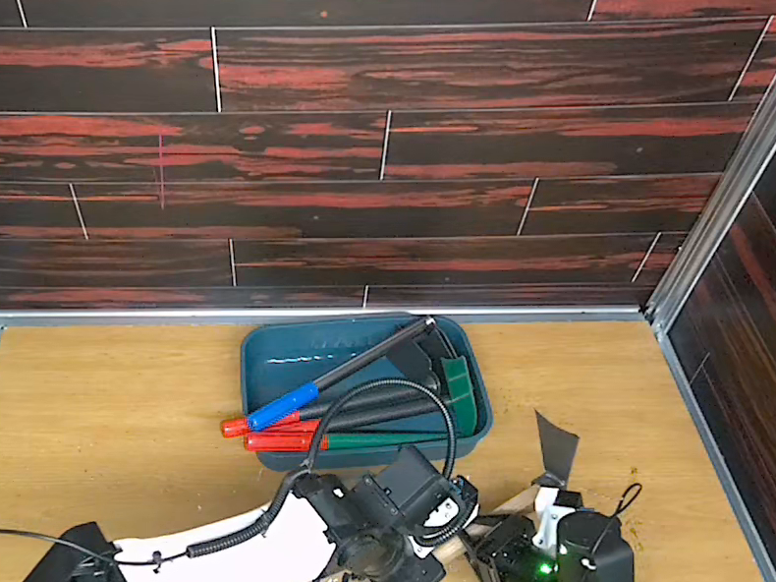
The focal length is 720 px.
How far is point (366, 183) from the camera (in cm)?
103.9
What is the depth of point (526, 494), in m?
0.875
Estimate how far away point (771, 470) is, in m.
0.988
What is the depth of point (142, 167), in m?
1.026
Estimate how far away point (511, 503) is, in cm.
86.6
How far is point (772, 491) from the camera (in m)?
0.989
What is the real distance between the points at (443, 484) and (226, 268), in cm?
64.0
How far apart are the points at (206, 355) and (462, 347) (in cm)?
40.5
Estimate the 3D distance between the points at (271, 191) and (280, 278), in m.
0.180
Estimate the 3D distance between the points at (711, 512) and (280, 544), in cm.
74.4
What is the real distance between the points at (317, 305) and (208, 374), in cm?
24.8
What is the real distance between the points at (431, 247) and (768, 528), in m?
0.624
